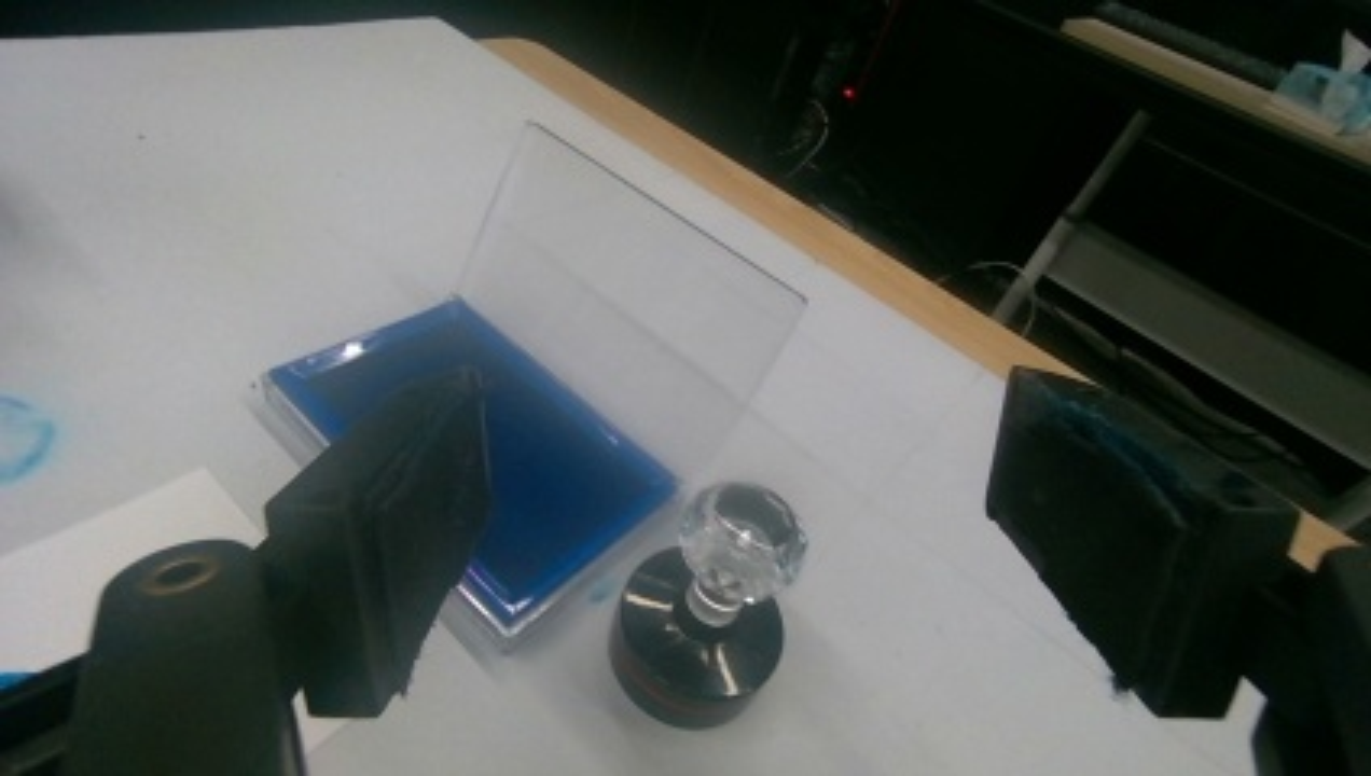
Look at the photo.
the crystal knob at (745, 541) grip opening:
3.1 cm.
